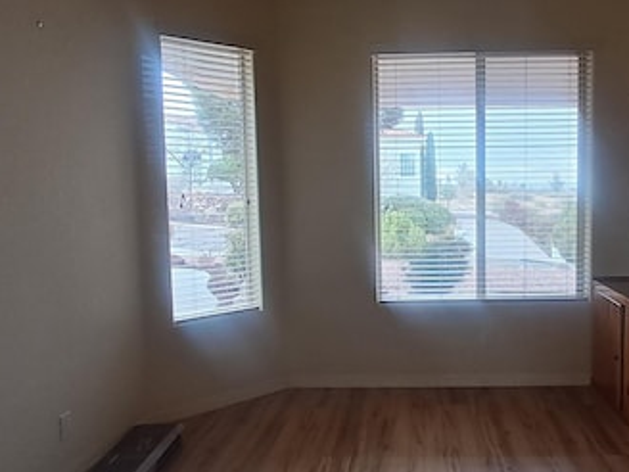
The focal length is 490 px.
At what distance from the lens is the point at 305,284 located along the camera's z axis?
12.5ft

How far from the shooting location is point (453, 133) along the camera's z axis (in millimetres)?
3465

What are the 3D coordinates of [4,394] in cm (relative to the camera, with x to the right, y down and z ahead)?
(-120, 64, 236)

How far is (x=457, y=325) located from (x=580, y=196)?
1316 mm

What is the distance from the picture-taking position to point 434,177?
352 cm

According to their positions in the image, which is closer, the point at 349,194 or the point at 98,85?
the point at 98,85

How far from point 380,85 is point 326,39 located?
1.65 feet

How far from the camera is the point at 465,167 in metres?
3.45

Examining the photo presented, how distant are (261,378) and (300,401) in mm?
345

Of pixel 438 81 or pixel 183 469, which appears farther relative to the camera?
pixel 438 81

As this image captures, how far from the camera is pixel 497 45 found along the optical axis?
333cm

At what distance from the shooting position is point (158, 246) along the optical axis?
11.0ft

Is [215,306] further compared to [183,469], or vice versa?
[215,306]

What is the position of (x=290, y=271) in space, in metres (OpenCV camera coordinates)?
(-0.13, 0.26, 3.83)

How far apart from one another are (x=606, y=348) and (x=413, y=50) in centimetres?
247

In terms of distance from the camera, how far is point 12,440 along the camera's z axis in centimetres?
240

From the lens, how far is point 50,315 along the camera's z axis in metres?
2.61

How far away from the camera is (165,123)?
335 cm

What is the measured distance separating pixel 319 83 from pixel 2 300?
2276 millimetres

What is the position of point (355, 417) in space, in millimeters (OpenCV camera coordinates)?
(304, 1184, 3281)

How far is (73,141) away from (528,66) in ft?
9.32
